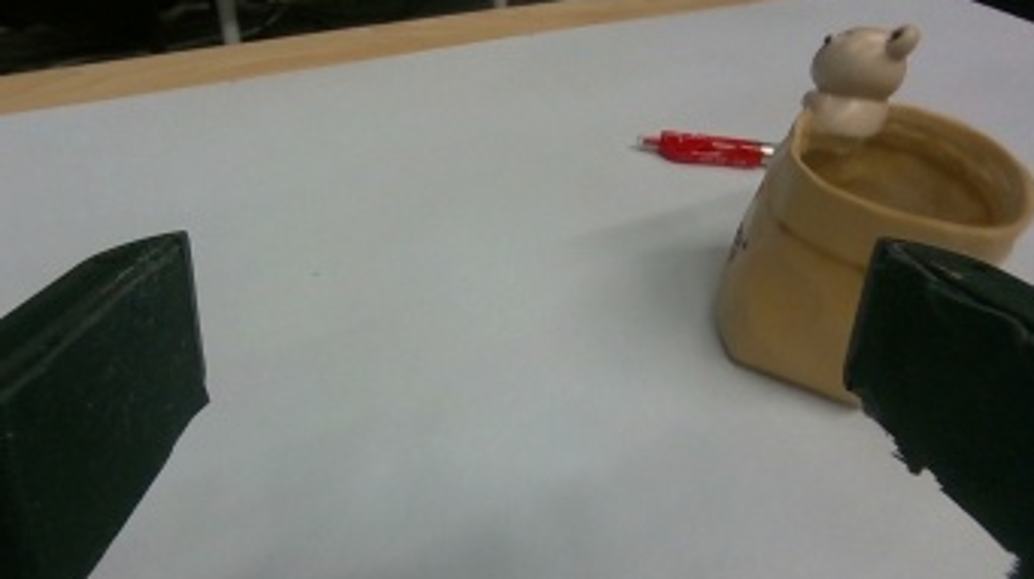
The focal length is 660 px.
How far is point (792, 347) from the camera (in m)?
0.212
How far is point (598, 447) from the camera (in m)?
0.205
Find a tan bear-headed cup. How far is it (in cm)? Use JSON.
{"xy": [932, 186], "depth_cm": 22.4}
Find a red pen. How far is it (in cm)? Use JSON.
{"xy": [695, 150], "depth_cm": 33.4}
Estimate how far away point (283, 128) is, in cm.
34.3
